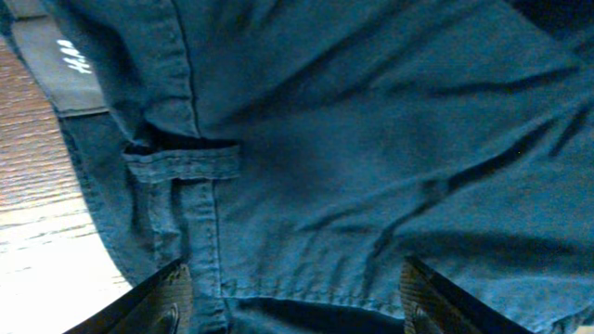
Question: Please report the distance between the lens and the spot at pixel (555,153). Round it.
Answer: About 16 cm.

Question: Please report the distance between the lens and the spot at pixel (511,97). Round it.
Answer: About 14 cm.

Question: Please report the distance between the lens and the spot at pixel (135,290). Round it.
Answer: About 7 cm.

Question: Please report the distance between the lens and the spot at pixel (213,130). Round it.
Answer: About 12 cm.

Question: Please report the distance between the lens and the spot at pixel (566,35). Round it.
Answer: About 14 cm.

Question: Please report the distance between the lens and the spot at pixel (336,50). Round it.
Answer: About 12 cm.

